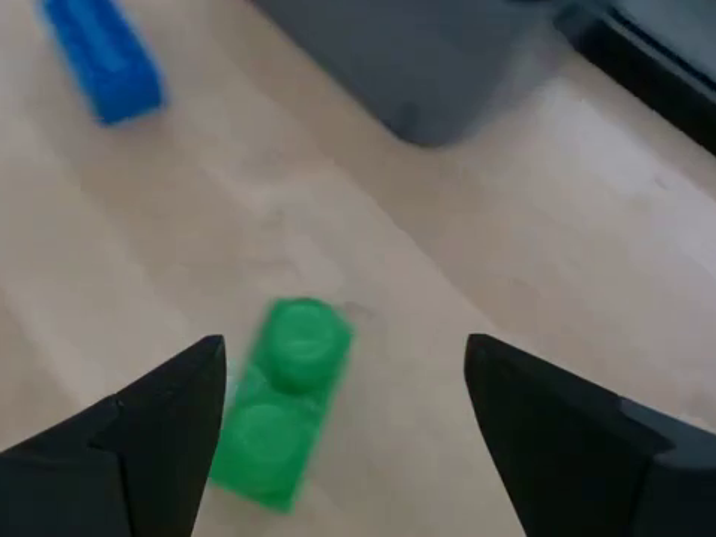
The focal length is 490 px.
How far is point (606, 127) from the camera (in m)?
0.241
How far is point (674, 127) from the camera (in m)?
0.245
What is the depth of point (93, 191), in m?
0.199
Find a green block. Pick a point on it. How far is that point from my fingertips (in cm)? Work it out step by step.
Where the fingertips would meet: pixel (345, 354), depth ≈ 10.9 cm
Green block: pixel (282, 396), depth ≈ 14.5 cm
Forward = object depth - fingertip depth = 14.5 - 10.9 = 3.6 cm
Right of the fingertips ≈ -1.5 cm
Down from the fingertips ≈ 1.9 cm
Straight-line distance = sqrt(forward^2 + right^2 + down^2) = sqrt(3.6^2 + (-1.5)^2 + 1.9^2) = 4.3 cm
